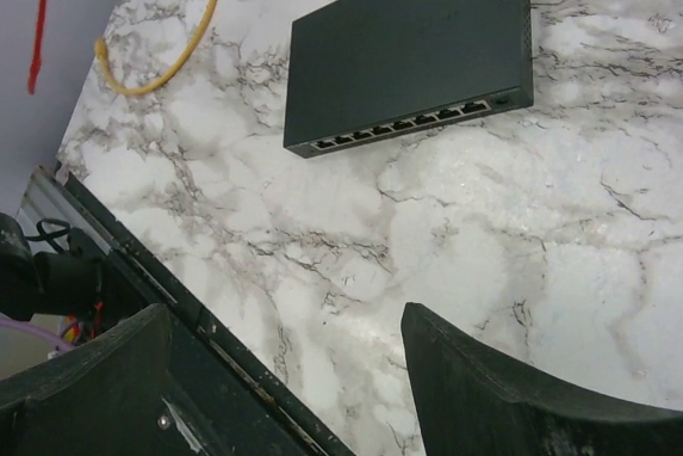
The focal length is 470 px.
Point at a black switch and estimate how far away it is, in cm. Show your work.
Position in the image: (409, 48)
Endpoints: (289, 78), (529, 22)
Size in the image = √((529 − 289)² + (78 − 22)²) = 246 px
Actual size ≈ 15.8 cm
Depth = focal length × actual size ÷ size in the image = 470 × 15.8 ÷ 246 = 30.2 cm
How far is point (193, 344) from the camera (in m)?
0.394
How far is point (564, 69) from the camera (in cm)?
24.3
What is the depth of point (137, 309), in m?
0.447
